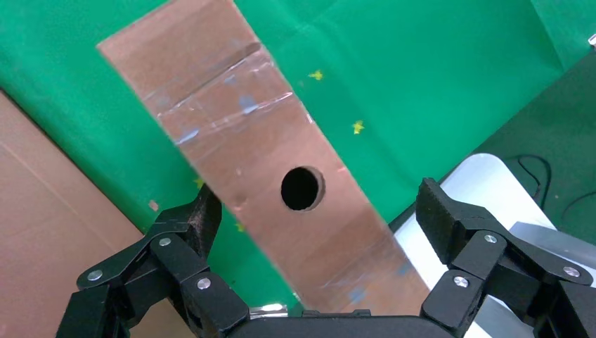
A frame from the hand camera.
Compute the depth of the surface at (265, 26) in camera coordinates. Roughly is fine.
334 mm

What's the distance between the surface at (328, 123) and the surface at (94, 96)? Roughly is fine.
250 mm

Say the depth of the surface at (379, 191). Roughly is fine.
398 mm

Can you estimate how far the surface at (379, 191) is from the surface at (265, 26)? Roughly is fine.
242 mm

